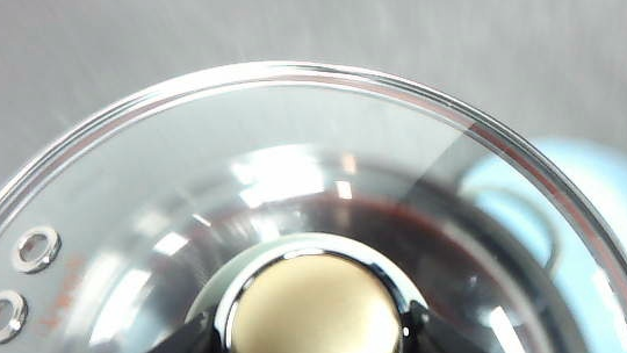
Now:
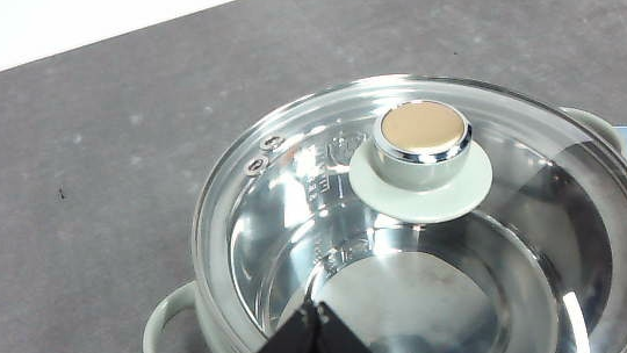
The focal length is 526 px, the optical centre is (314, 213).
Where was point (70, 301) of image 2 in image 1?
out of view
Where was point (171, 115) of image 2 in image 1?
[22, 139]
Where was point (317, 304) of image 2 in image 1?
on the gripper
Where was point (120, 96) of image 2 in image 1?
out of view
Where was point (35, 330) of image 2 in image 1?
out of view
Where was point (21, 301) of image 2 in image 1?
out of view
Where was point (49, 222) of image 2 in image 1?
out of view
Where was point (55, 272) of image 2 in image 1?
out of view
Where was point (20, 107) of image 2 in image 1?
out of view
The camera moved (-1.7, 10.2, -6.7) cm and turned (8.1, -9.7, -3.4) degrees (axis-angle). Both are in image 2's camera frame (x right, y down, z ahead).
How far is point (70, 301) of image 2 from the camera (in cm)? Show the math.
In image 1: out of view, so can't triangulate
Depth: about 43.3 cm
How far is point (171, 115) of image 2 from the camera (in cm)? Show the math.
In image 1: (22, 139)
Lens distortion: small
Without the rotation = (22, 139) rotated by (-8.1, 9.7, 3.4) degrees = (134, 203)
Disparity in y = 203 - 115 = 88 px
Pixels from centre = 203 - 213 = -10 px
Depth = (focal length * move down - pixels from centre * move ahead) / disparity = (526 * 10.2 - (-10) * (-6.7)) / 88 = (5365.2 - 67) / 88 = 5298.2 / 88 = 60.2 cm
